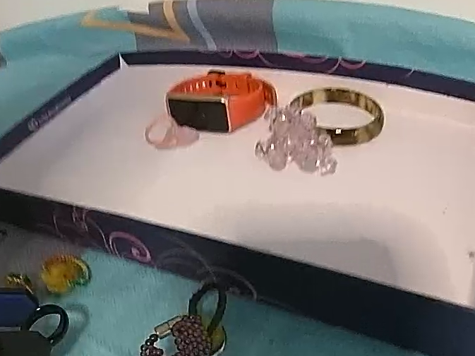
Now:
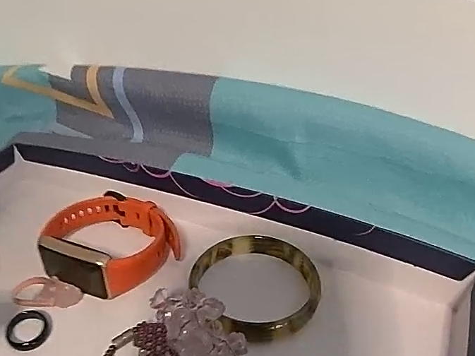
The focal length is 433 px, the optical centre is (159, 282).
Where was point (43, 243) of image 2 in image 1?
[172, 97]
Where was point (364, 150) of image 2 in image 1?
[396, 38]
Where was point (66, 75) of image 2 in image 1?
[144, 10]
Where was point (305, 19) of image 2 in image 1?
out of view
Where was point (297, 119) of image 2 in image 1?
[342, 21]
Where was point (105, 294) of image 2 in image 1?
[226, 126]
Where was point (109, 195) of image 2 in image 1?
[211, 73]
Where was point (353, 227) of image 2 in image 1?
[398, 72]
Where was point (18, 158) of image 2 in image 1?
[123, 64]
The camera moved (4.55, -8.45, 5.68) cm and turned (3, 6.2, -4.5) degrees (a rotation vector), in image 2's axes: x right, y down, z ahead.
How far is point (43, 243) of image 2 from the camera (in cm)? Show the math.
Same point in image 1: (172, 97)
Lens distortion: too large to triangulate
Depth ≈ 20.5 cm
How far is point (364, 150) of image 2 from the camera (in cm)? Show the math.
Same point in image 1: (396, 38)
Lens distortion: too large to triangulate
Depth ≈ 24.7 cm
